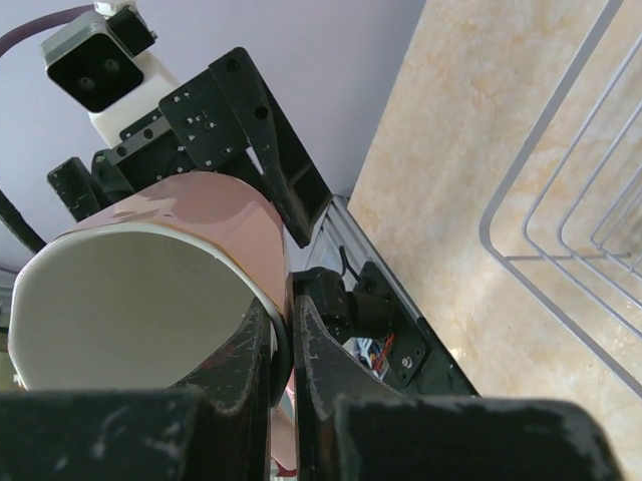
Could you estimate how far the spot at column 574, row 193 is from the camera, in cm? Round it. About 39 cm
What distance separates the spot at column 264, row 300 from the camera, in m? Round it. About 0.12 m
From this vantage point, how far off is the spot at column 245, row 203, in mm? About 161 mm
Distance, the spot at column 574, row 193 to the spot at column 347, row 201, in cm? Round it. About 47 cm
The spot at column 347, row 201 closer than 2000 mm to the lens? Yes
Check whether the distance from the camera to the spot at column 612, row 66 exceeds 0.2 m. Yes
